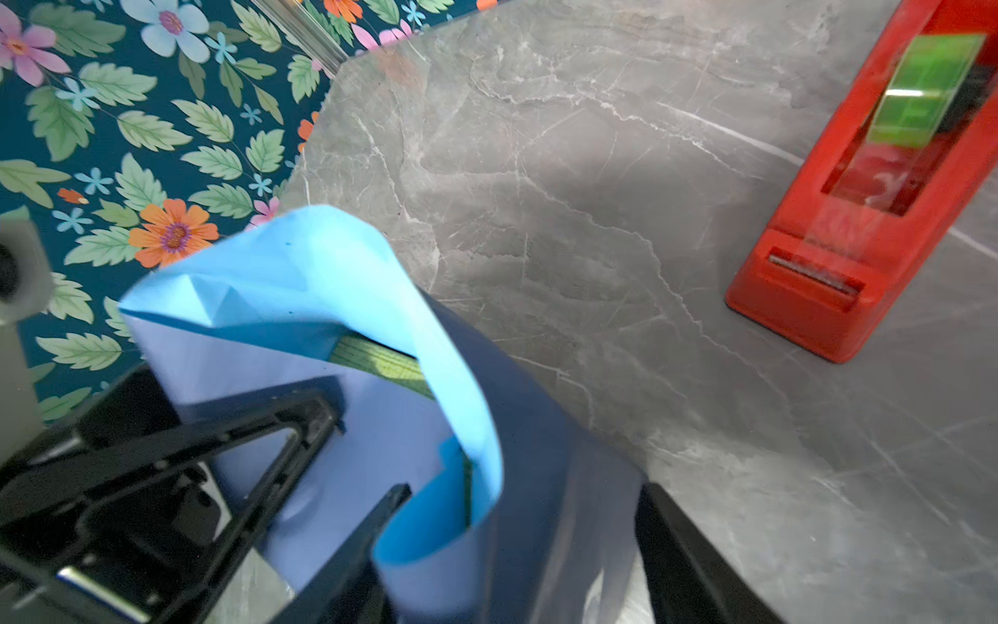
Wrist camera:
lateral correction for the tape dispenser at <864, 216> (inches; positive means right) = 5.7
wrist frame vert delta from the gripper's centerline to the tape dispenser at <864, 216> (inches; positive means down) = -2.0
the tape dispenser at <864, 216> distance from viewpoint (inches) = 5.7
